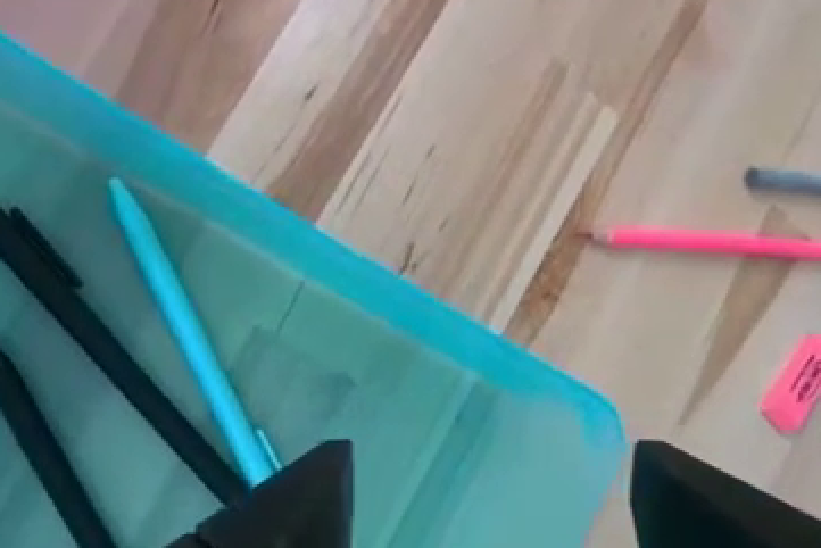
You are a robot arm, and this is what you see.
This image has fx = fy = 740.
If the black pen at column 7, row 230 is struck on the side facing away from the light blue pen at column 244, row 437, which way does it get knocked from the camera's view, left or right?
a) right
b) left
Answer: a) right
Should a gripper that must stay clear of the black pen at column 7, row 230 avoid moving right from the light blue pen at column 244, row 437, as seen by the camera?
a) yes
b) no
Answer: b) no
